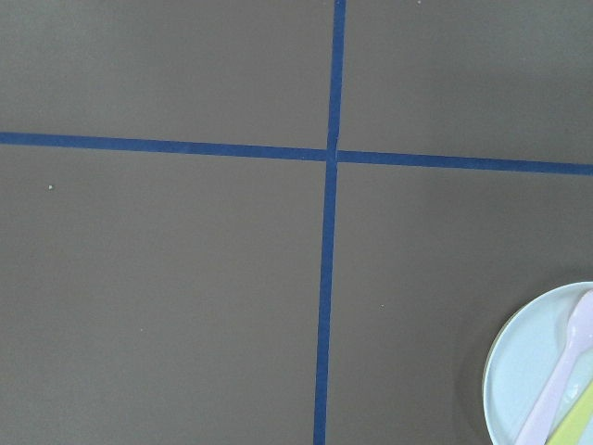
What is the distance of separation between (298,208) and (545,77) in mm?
247

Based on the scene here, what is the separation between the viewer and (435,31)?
1.234 feet

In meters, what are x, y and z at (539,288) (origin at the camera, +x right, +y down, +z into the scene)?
(0.213, 0.056, 0.376)

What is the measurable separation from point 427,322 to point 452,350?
3.3cm

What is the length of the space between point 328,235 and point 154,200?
0.495ft

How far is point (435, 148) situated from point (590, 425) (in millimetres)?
275

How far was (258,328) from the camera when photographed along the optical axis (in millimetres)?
365

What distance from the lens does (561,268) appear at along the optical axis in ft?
1.24

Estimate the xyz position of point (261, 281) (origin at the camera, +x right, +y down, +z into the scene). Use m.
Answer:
(-0.030, 0.049, 0.366)

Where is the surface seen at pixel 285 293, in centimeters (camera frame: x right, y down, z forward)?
(-0.9, 5.9, 36.7)

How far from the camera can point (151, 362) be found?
0.36 metres

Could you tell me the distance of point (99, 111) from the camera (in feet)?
1.19

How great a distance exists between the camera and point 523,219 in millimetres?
376

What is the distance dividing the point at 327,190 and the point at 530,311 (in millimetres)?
200

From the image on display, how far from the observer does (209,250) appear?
365mm

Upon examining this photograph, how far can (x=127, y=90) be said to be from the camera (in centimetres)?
36.5

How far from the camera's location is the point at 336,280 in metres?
0.37

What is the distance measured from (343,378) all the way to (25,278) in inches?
11.04
